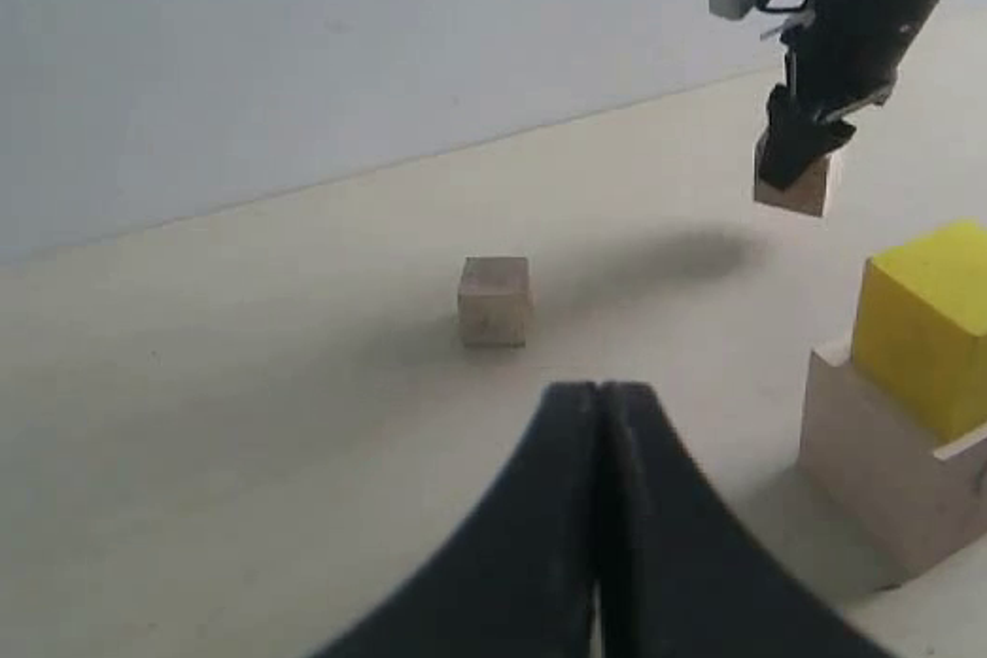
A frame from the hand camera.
Assuming x increases rightward, does the yellow cube at (961, 312) have a smaller x-coordinate than the image's centre pixel?
no
Would a person facing the camera need to reach to their right to get the yellow cube at (961, 312)?
no
